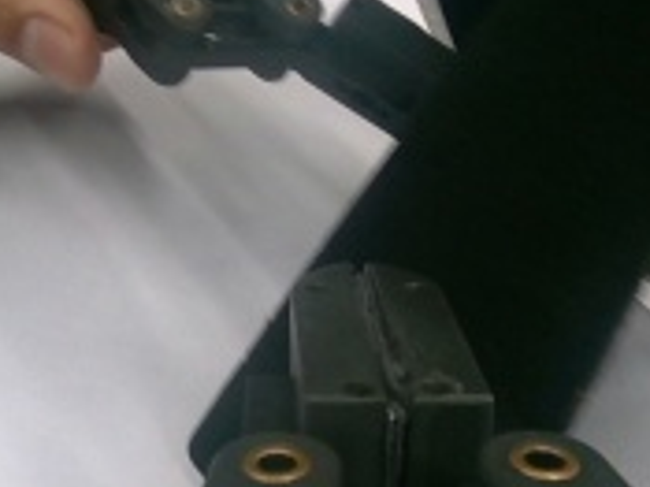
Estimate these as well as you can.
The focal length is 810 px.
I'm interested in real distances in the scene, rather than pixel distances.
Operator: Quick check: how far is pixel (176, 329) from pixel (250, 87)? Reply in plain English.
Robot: A straight line from pixel (176, 329) to pixel (250, 87) would be 0.105 m long.
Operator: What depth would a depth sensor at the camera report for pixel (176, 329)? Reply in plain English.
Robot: The z-distance from the camera to pixel (176, 329) is 0.201 m.
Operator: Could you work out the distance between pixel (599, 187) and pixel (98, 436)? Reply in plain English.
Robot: In the real scene, pixel (599, 187) and pixel (98, 436) are separated by 0.118 m, point to point.
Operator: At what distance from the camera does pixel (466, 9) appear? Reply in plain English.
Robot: The distance between the lens and pixel (466, 9) is 0.194 m.
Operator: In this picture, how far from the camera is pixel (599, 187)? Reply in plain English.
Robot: Along the camera's viewing axis, pixel (599, 187) is 0.129 m out.
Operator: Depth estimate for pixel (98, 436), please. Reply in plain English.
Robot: Pixel (98, 436) sits 0.178 m from the camera.
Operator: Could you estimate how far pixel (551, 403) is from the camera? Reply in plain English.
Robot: Measured from the camera, pixel (551, 403) is 0.103 m away.
